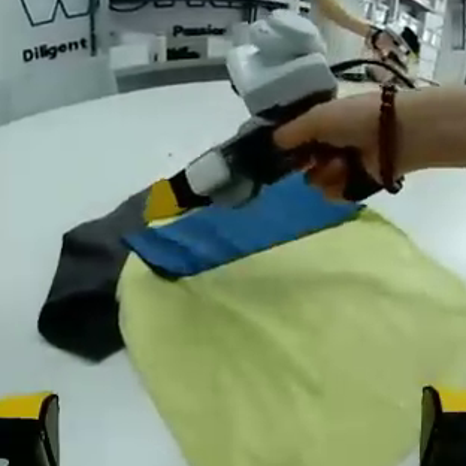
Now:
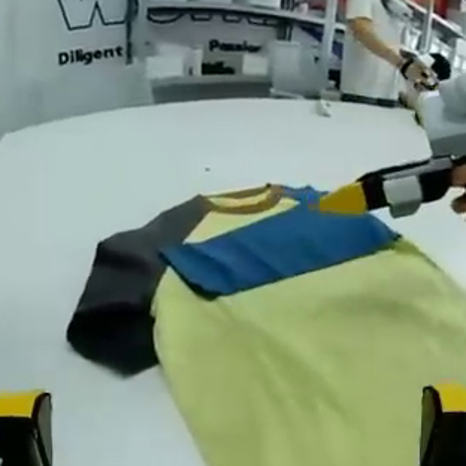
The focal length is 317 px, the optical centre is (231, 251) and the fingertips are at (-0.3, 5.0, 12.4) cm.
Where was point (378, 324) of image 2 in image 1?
[345, 297]
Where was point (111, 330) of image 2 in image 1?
[80, 319]
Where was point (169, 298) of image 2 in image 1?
[134, 282]
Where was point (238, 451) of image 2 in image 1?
[208, 429]
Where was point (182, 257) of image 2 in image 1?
[145, 242]
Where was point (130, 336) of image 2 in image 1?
[99, 324]
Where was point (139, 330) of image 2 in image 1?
[107, 317]
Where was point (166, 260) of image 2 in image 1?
[129, 246]
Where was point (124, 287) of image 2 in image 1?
[90, 275]
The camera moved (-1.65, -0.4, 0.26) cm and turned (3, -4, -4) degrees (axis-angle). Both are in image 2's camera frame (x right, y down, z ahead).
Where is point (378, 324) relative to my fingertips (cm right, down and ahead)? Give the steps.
In image 1: (345, 297)
Lens distortion: too large to triangulate
Depth by eye ≈ 28.1 cm
Right of the camera ≈ 14.4 cm
Down from the camera ≈ 7.2 cm
From the fingertips = (right, down, depth) - fingertips = (14.4, 7.2, 28.1) - (-0.3, 5.0, 12.4) = (14.7, 2.2, 15.7) cm
Is that point where the fingertips would close? no
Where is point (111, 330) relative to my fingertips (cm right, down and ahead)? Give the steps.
In image 1: (80, 319)
Lens distortion: too large to triangulate
Depth by eye ≈ 25.1 cm
Right of the camera ≈ -10.2 cm
Down from the camera ≈ 6.8 cm
From the fingertips = (right, down, depth) - fingertips = (-10.2, 6.8, 25.1) - (-0.3, 5.0, 12.4) = (-9.9, 1.8, 12.7) cm
Is that point where the fingertips would close? no
